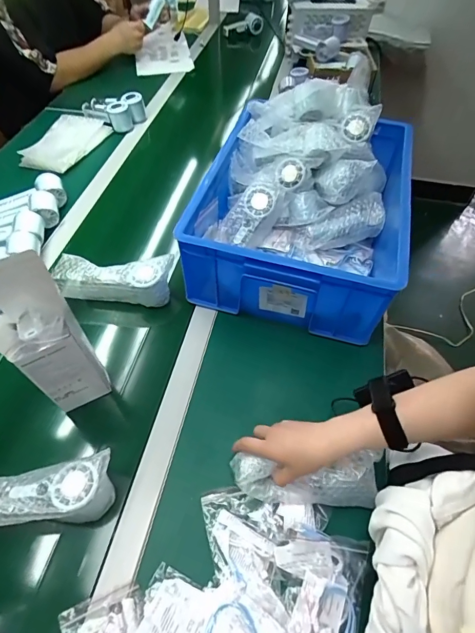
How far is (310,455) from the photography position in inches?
17.40

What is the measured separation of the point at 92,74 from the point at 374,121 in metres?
0.959

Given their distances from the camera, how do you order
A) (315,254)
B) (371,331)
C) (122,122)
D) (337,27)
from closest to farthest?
(371,331)
(315,254)
(122,122)
(337,27)

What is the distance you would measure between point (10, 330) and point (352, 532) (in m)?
0.494

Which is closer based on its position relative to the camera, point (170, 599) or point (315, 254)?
point (170, 599)

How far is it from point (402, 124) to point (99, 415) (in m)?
0.826

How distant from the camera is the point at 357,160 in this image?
67.2 cm

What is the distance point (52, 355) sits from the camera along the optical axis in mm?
471

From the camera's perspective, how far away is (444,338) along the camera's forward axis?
1.517 m

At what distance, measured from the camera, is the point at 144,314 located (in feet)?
2.352

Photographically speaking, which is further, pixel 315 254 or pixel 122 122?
pixel 122 122

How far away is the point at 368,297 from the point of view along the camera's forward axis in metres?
0.550

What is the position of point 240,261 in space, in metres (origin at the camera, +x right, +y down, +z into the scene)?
(0.004, -0.082, 0.558)

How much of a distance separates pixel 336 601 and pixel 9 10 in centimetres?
153.9

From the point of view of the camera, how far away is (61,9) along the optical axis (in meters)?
1.168

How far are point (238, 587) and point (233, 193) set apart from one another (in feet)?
2.043

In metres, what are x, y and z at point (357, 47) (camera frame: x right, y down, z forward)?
(0.383, -0.855, 1.198)

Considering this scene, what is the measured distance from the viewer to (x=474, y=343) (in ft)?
5.386

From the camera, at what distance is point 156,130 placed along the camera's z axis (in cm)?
150.4

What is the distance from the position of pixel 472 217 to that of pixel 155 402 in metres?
1.973

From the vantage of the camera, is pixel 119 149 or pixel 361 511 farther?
pixel 119 149

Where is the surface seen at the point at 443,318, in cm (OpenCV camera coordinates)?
(88.3, 0.8, 160.9)

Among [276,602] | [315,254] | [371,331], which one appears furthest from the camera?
[315,254]
